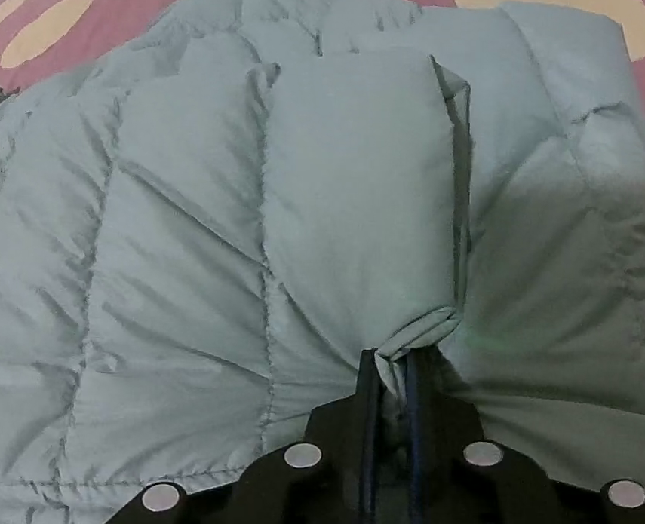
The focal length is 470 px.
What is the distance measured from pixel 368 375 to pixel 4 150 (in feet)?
0.685

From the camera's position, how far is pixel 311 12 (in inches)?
7.01

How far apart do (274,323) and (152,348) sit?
3.4 cm

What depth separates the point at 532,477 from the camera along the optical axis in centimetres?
5.9

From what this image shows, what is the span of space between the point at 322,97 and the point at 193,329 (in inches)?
2.84

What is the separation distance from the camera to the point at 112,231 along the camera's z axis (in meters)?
0.132

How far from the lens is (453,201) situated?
0.105m

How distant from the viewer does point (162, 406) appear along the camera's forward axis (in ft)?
0.352

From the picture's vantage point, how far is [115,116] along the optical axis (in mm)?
158

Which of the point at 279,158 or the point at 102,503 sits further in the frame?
the point at 279,158

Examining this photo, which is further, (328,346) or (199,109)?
(199,109)

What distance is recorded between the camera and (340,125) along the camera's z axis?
4.68 inches

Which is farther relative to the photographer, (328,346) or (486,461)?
(328,346)

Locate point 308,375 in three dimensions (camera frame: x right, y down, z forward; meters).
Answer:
(-0.004, 0.026, 0.105)

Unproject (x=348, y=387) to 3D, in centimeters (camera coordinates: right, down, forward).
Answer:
(0.6, 2.9, 10.3)

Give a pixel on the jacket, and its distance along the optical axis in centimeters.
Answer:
[163,237], 12.4 centimeters

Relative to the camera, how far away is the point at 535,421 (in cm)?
8.5

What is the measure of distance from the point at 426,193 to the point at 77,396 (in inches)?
4.28
